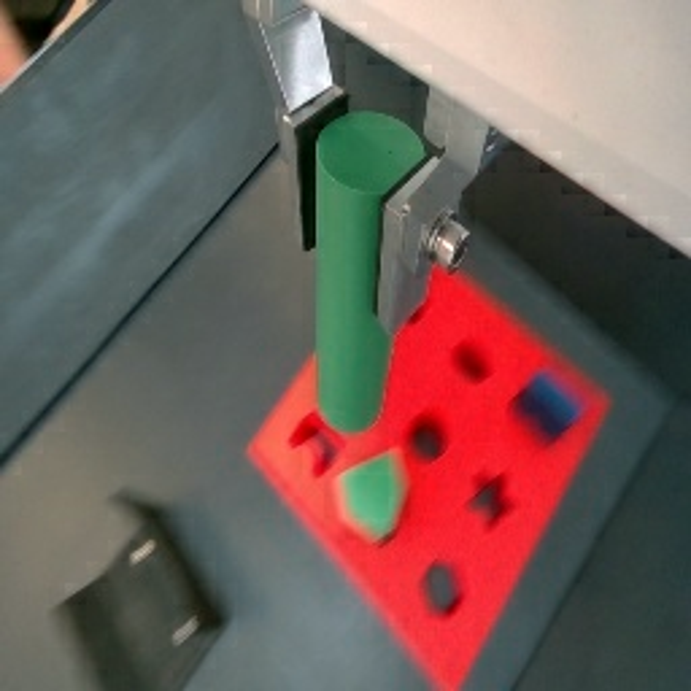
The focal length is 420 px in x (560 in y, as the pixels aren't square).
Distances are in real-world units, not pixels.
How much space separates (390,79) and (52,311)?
1.425ft

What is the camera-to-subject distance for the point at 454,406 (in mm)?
383

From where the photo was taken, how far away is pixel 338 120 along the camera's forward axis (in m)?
0.13

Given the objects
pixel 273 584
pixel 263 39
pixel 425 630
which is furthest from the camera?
pixel 273 584

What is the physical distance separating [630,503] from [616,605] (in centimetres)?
7.5

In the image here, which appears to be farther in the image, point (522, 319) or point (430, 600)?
point (522, 319)

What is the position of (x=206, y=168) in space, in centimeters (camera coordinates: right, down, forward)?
(-16.5, -16.7, 52.7)

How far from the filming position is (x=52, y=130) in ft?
1.52

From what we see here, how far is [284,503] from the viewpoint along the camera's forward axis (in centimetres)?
42.7

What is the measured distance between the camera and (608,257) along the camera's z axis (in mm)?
366

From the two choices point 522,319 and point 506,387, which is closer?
point 506,387

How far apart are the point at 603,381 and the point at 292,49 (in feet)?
1.36

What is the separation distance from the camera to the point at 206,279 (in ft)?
1.70

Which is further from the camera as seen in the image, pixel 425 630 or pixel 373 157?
pixel 425 630

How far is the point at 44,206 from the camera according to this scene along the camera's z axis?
1.531 feet

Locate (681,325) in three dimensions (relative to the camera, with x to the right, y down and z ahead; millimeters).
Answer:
(287, -13, 348)

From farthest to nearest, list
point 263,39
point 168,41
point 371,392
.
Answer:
1. point 168,41
2. point 371,392
3. point 263,39

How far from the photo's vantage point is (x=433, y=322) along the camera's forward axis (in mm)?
408

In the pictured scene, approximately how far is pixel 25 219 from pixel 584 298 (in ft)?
1.96

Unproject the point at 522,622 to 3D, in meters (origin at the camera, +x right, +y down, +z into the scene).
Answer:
(0.163, 0.183, 0.368)

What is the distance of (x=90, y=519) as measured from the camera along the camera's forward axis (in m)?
0.45

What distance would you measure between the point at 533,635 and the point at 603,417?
0.557ft

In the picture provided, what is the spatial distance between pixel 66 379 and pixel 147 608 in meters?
0.23
